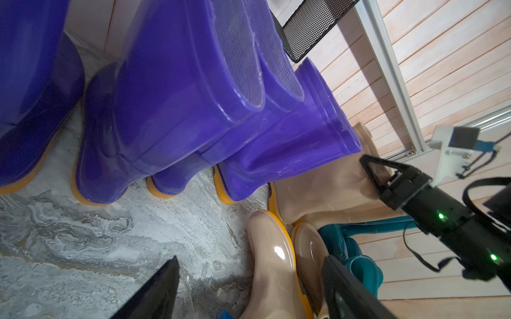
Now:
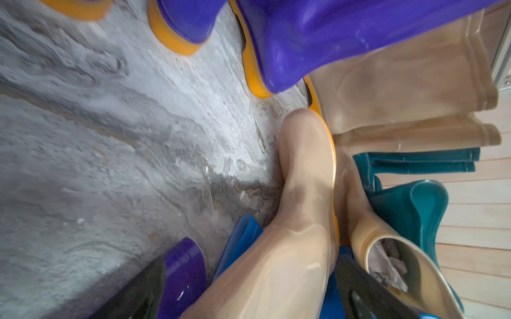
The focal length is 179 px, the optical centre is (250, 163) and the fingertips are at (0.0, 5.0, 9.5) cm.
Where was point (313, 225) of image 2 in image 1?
[274, 313]
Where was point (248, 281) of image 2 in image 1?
out of view
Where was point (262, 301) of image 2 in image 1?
out of view
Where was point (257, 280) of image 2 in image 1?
out of view
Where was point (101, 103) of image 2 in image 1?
[115, 253]
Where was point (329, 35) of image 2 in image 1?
[263, 172]
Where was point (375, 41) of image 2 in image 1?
[291, 174]
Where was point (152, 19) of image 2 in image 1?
[148, 184]
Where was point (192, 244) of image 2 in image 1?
out of view
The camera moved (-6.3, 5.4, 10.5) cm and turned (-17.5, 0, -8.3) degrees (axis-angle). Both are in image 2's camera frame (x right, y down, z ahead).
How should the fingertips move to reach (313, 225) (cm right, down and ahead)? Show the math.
In image 1: (274, 313)
Lens distortion: small
Corrected for the turn = (274, 313) rotated by (17.5, 0, 8.3) degrees = (255, 239)
Shift in x = 255 - 313 = -58 px
Pixels from centre = 255 - 250 = 5 px
Depth = (focal length · move right - pixels from centre · move ahead) / shift = (179 · (-6.3) - 5 · 10.5) / (-58) = (-1127.7 - 52.5) / (-58) = -1180.2 / (-58) = 20.3 cm
Right of the camera ≈ 7.1 cm
Down from the camera ≈ 6.7 cm
Offset = (right, down, depth) - fingertips = (7.1, 6.7, 20.3) - (0.0, 5.0, 9.5) = (7.1, 1.7, 10.8) cm
Would the fingertips close on that exact spot? no
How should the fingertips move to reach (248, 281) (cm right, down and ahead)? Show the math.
In image 1: out of view, so can't triangulate
Depth by eye ≈ 12.2 cm
Right of the camera ≈ -0.1 cm
Down from the camera ≈ 7.6 cm
Offset = (right, down, depth) - fingertips = (-0.1, 7.6, 12.2) - (0.0, 5.0, 9.5) = (-0.1, 2.6, 2.7) cm
Would the fingertips close on that exact spot? no
